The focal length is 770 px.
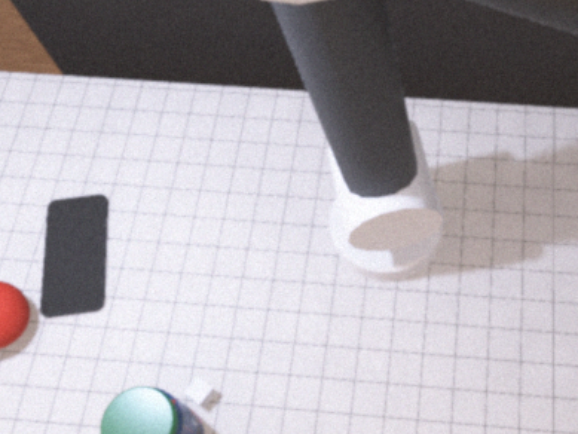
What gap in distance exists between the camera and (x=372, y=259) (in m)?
0.859

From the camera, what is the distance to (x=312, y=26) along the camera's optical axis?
50.6cm

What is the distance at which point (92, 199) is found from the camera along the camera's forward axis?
975 mm

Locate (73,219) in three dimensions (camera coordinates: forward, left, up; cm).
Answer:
(96.7, 25.2, -0.2)

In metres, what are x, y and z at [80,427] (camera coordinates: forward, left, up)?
(0.869, 0.217, -0.223)

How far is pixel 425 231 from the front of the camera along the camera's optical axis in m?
0.793

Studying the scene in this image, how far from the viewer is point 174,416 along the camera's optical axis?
748 mm

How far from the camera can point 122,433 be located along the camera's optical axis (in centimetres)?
74.8

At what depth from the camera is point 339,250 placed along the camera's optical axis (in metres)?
0.878

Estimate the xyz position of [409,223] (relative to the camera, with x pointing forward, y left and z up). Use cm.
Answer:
(76.9, -12.2, -0.7)

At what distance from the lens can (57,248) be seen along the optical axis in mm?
954

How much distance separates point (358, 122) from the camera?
2.019ft
